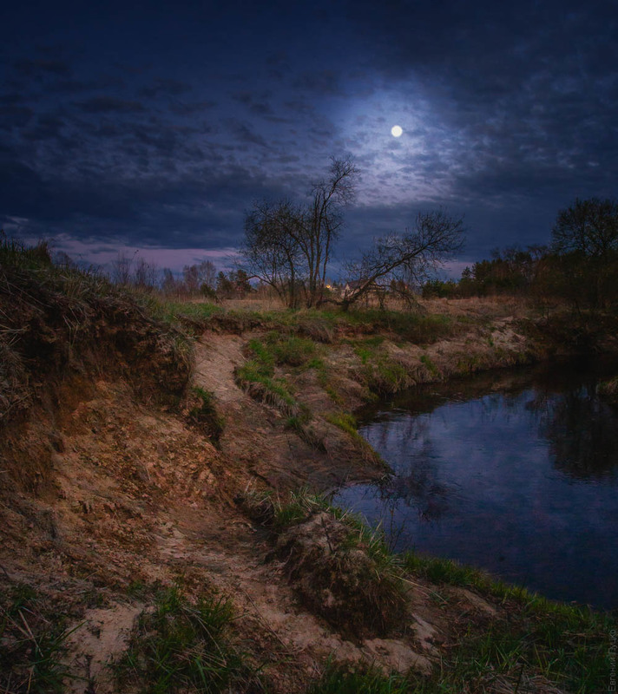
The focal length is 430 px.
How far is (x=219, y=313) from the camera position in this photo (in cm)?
1319

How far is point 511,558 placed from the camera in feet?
18.1

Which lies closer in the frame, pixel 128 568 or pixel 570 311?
pixel 128 568

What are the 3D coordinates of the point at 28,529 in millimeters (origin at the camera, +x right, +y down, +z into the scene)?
(-1886, 1227, 2902)

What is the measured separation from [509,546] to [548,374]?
15.1 m

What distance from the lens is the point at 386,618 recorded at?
337cm

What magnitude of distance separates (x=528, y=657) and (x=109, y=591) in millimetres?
3041

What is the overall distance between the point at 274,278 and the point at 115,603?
18.1 metres

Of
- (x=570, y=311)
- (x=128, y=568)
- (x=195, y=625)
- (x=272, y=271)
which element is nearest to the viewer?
(x=195, y=625)

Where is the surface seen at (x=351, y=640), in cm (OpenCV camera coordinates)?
(31, 213, 314)

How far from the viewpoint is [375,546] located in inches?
162

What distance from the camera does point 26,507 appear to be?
309 cm

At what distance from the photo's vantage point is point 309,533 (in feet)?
13.2

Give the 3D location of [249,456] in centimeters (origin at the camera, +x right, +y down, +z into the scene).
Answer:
(-93, 171, 674)

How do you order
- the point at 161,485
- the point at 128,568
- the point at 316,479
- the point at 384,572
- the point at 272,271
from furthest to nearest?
the point at 272,271 > the point at 316,479 > the point at 161,485 > the point at 384,572 > the point at 128,568

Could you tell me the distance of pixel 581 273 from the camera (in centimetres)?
2361

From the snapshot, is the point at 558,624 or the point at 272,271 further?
the point at 272,271

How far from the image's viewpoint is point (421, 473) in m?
8.27

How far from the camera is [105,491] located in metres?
4.04

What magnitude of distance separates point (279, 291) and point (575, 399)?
12642mm

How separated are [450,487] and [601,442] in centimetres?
498

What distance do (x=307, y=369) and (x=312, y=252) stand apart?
30.8 ft

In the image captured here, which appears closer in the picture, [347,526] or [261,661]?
[261,661]
